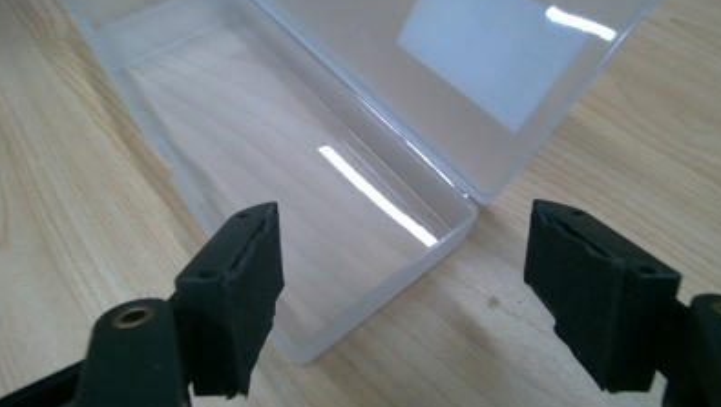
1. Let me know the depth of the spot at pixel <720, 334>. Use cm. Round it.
Around 6 centimeters
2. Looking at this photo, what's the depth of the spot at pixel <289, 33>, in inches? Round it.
Around 8 inches
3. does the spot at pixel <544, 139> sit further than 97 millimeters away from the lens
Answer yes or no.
Yes
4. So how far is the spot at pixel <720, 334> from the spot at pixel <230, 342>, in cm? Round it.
Around 7 centimeters
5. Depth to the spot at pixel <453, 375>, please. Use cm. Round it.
Around 12 centimeters
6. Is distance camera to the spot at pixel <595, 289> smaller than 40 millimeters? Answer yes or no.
No
